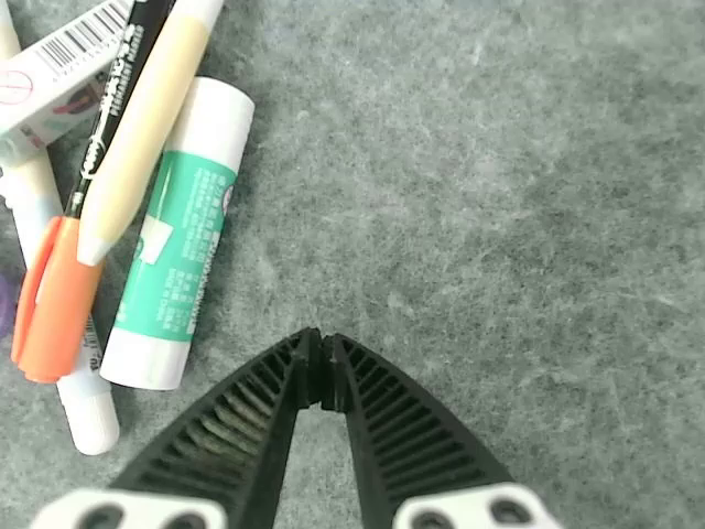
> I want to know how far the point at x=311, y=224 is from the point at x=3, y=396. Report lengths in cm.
approximately 10.0 cm
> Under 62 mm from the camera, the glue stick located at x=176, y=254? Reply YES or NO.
NO
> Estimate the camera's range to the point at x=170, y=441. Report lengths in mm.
approximately 88 mm
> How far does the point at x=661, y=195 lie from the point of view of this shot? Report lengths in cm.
approximately 13.9 cm
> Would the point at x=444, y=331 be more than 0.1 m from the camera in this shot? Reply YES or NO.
YES
